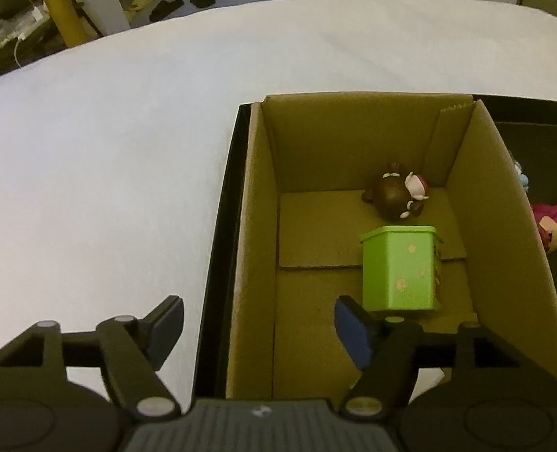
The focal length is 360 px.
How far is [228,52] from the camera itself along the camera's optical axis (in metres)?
0.472

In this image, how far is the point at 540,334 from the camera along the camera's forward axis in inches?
5.41

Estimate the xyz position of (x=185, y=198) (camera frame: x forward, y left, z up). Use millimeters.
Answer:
(320, 86, 25)

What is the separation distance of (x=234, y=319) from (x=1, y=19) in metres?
1.831

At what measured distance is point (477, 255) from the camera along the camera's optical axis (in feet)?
0.709

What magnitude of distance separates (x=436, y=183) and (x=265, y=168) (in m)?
0.144

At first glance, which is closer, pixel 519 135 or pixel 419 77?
pixel 519 135

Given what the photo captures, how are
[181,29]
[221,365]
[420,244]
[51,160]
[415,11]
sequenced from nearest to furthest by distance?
[420,244]
[221,365]
[51,160]
[415,11]
[181,29]

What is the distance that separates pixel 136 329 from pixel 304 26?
524mm

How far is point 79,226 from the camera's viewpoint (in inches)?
12.71

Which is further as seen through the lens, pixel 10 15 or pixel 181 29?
pixel 10 15

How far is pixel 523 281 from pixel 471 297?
67 mm

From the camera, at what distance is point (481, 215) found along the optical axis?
210 mm

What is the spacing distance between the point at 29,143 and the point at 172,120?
265 mm

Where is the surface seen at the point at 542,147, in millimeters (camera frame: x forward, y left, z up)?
(287, -277, 79)

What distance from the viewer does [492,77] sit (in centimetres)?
36.5

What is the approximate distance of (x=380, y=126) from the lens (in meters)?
0.230

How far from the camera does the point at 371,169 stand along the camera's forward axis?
10.32 inches

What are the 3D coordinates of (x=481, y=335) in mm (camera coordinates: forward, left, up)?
(83, -56, -30)

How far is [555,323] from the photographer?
12.6 centimetres

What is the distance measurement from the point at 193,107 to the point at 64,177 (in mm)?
182

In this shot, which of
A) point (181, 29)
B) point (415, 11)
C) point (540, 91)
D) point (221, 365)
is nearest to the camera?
point (221, 365)

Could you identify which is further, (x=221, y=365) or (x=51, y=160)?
(x=51, y=160)
